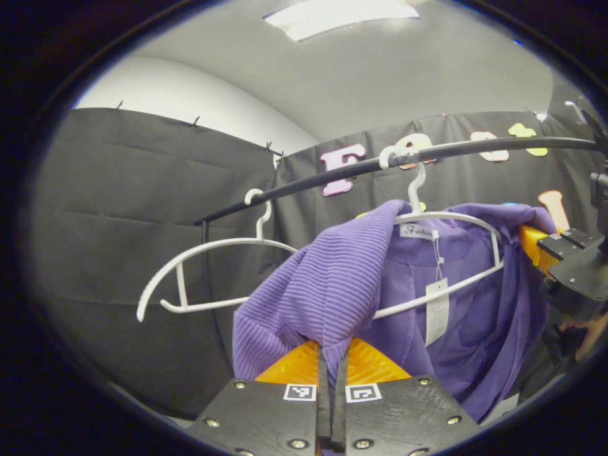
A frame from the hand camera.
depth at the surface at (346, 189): 1.023 m.
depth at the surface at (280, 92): 1.844 m.
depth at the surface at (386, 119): 2.213 m.
